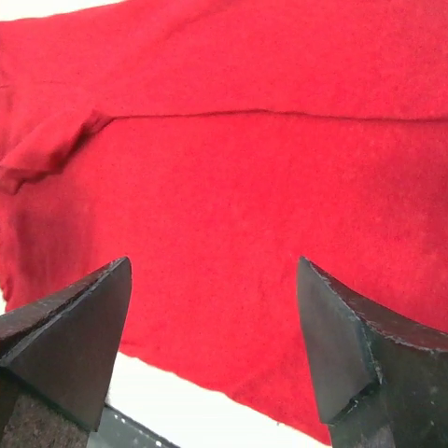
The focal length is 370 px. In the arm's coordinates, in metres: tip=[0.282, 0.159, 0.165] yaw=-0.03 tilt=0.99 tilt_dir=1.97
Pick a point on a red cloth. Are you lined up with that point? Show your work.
Red cloth: pixel (273, 168)
Going straight down, the gripper lands at: (329, 245)
Error right in the picture ≈ -0.045 m
Error up in the picture ≈ 0.060 m
Picture right, in the arm's axes = (cos(yaw), sin(yaw)) = (cos(-0.03), sin(-0.03)) = (1.000, -0.030)
Picture up, in the arm's axes = (-sin(yaw), cos(yaw)) = (0.030, 1.000)
Move = error right * picture right + error up * picture up = -0.045 * (1.000, -0.030) + 0.060 * (0.030, 1.000) = (-0.043, 0.061) m
Target = tip + move = (0.282, 0.159) + (-0.043, 0.061) = (0.239, 0.220) m
Length of the move = sqrt((-0.043)^2 + 0.061^2) = 0.075 m
Lined up (within 0.02 m)? 0.075 >= 0.02, so no
